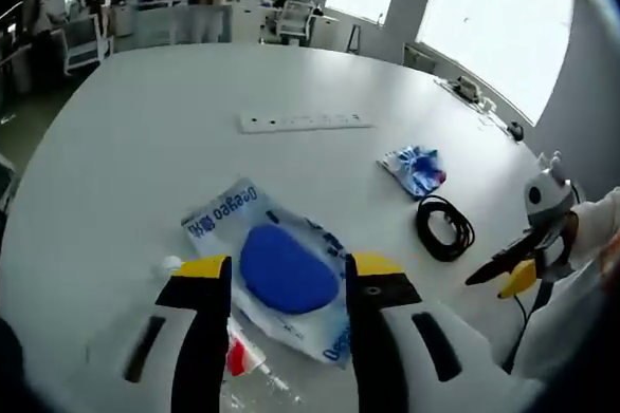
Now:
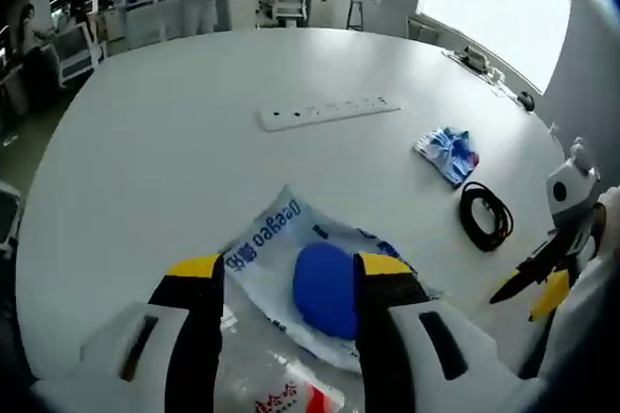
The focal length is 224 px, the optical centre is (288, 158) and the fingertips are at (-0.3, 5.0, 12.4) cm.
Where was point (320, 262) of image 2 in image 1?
[270, 242]
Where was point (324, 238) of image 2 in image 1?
[275, 222]
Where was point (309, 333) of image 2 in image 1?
[249, 298]
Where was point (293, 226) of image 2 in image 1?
[249, 208]
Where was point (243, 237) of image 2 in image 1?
[205, 209]
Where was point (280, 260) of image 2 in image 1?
[236, 235]
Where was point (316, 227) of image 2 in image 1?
[269, 212]
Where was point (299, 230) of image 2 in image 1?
[254, 213]
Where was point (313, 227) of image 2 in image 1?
[266, 212]
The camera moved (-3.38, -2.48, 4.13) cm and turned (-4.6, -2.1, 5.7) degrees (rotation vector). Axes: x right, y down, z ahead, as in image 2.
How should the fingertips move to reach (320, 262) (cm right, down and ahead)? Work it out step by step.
In image 1: (270, 242)
Lens distortion: too large to triangulate
Estimated depth ≈ 18.6 cm
Right of the camera ≈ 2.8 cm
Down from the camera ≈ 9.5 cm
From the fingertips = (right, down, depth) - fingertips = (2.8, 9.5, 18.6) - (-0.3, 5.0, 12.4) = (3.1, 4.5, 6.2) cm
Is that point where the fingertips would close? no
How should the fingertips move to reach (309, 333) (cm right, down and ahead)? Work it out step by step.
In image 1: (249, 298)
Lens distortion: too large to triangulate
Estimated depth ≈ 14.1 cm
Right of the camera ≈ 1.7 cm
Down from the camera ≈ 14.3 cm
From the fingertips = (right, down, depth) - fingertips = (1.7, 14.3, 14.1) - (-0.3, 5.0, 12.4) = (2.0, 9.3, 1.7) cm
Is that point where the fingertips would close? no
